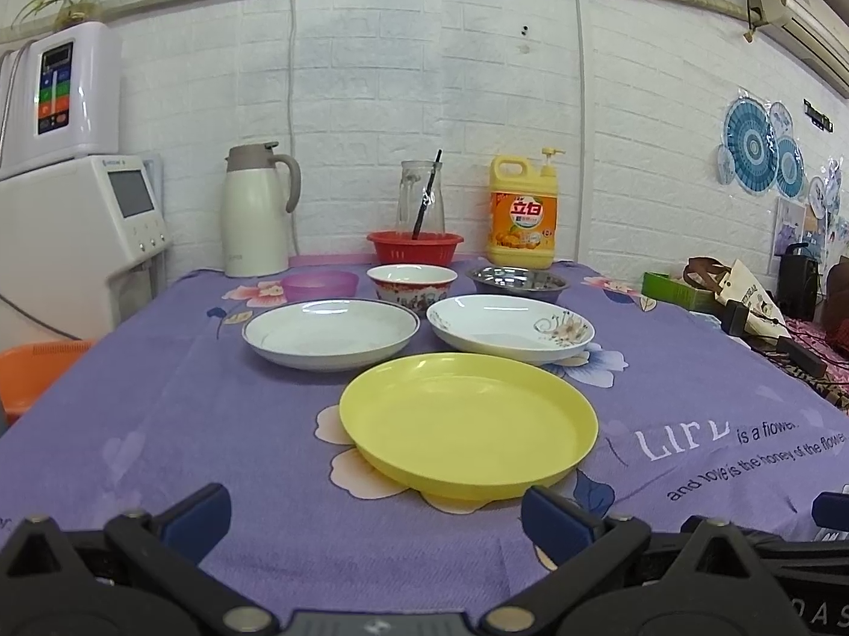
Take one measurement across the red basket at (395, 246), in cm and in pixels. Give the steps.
Actual span ≈ 14.5 cm
Edge pixels: (375, 246), (455, 249)
Span in the image = sqrt((455 - 375)^2 + (249 - 246)^2) = 80 px
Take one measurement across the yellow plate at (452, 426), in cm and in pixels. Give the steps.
Actual span ≈ 17.0 cm
Edge pixels: (340, 411), (594, 442)
Span in the image = sqrt((594 - 340)^2 + (442 - 411)^2) = 256 px
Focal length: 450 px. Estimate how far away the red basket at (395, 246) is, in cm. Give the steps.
Depth = focal length * actual span / span in the image = 450 * 14.5 / 80 = 81.6 cm
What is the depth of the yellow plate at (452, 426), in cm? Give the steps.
Depth = focal length * actual span / span in the image = 450 * 17.0 / 256 = 29.9 cm
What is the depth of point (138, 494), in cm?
24.0
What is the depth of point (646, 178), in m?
0.909
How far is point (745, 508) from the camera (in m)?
0.208
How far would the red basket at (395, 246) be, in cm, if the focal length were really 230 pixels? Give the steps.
Depth = focal length * actual span / span in the image = 230 * 14.5 / 80 = 41.7 cm
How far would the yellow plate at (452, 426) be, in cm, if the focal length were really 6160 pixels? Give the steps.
Depth = focal length * actual span / span in the image = 6160 * 17.0 / 256 = 409.1 cm
